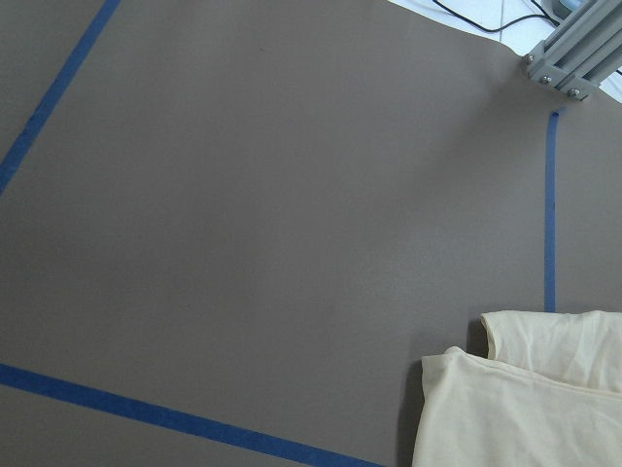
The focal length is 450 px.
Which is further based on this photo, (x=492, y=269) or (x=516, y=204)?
(x=516, y=204)

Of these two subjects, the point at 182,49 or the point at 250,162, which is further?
the point at 182,49

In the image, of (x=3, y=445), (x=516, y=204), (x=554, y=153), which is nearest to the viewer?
(x=3, y=445)

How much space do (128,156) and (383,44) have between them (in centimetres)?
24.7

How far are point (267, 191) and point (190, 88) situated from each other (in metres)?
0.10

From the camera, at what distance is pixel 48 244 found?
270 millimetres

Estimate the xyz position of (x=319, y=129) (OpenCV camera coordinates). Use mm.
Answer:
(6, -83, 355)

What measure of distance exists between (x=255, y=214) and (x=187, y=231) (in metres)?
0.05

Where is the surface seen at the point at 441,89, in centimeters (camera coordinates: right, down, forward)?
(11.7, -13.3, 40.8)

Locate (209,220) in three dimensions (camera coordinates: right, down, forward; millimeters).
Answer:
(-68, -11, 303)

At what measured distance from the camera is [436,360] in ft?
1.01

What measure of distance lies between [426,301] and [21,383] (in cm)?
25.2

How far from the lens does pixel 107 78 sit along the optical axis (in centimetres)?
32.2

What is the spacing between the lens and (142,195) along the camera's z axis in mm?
297

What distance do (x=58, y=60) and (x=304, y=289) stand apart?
23.6cm

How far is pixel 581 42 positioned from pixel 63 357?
1.565ft

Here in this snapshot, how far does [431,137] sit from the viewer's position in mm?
383

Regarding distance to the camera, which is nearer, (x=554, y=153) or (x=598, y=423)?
(x=598, y=423)

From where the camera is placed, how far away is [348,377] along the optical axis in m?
0.29

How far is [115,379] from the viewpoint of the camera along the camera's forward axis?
0.828 ft

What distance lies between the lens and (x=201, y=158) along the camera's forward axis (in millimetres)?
319

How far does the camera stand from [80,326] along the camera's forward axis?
258 millimetres

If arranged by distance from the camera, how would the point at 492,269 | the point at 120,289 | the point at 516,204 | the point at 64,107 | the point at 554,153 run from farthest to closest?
the point at 554,153 → the point at 516,204 → the point at 492,269 → the point at 64,107 → the point at 120,289
